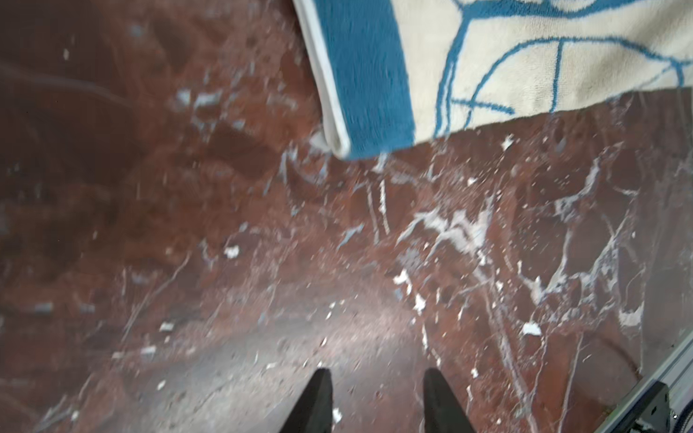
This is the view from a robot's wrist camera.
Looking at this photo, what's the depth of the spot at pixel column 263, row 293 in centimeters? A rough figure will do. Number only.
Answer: 18
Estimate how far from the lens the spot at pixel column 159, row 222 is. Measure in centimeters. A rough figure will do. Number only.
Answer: 16
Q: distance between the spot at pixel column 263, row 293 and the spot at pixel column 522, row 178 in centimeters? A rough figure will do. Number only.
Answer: 22
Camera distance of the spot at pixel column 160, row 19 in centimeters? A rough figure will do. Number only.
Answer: 15
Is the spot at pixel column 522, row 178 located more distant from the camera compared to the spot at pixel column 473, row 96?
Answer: Yes
